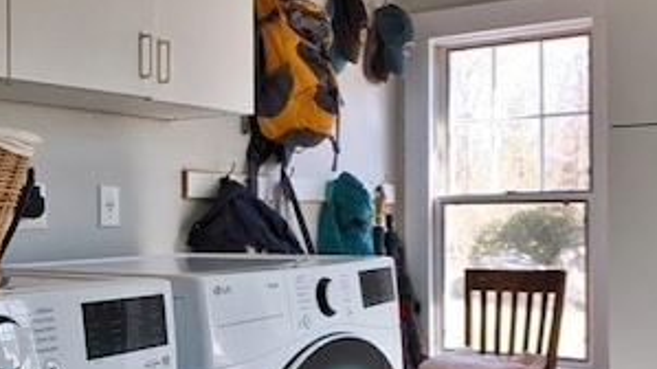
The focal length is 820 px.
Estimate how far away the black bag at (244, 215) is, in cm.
250.8
